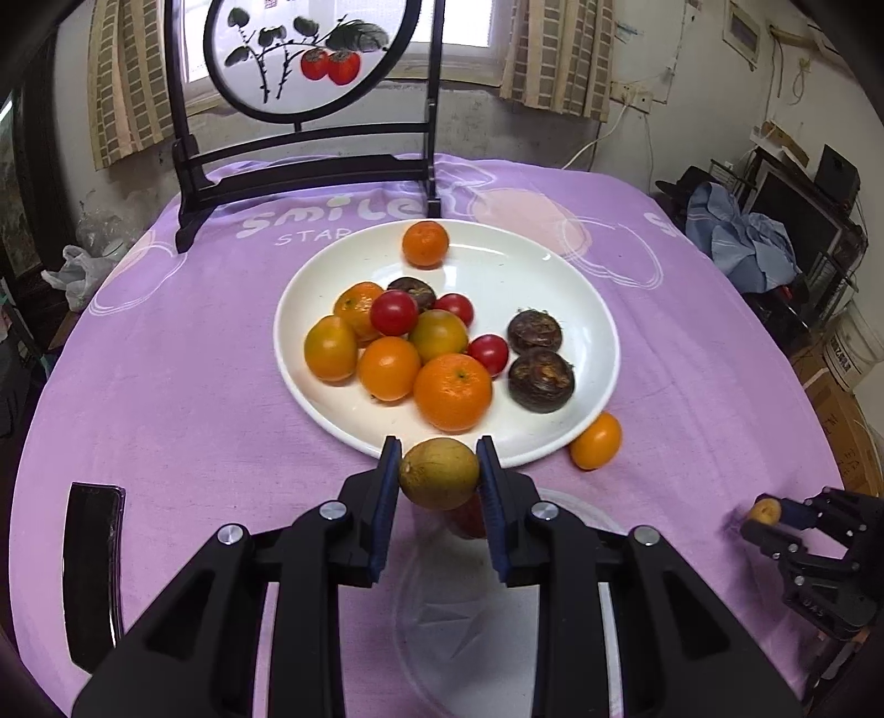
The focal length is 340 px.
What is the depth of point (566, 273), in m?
0.29
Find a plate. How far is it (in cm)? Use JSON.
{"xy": [504, 273], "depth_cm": 31.4}
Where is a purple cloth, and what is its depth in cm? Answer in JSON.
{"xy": [167, 400], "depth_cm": 20.3}
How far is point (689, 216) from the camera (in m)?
0.80
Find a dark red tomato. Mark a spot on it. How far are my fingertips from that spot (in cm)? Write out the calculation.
Where the fingertips would meet: pixel (436, 452), depth ≈ 13.1 cm
Dark red tomato: pixel (394, 310), depth ≈ 20.3 cm
Ahead = object depth − fingertip depth = 20.3 − 13.1 = 7.2 cm
Right of the fingertips ≈ -2.6 cm
Down from the fingertips ≈ -6.7 cm
Total distance = √(ahead² + right² + down²) = √(7.2² + (-2.6)² + (-6.7)²) = 10.2 cm
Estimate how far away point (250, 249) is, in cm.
32.3
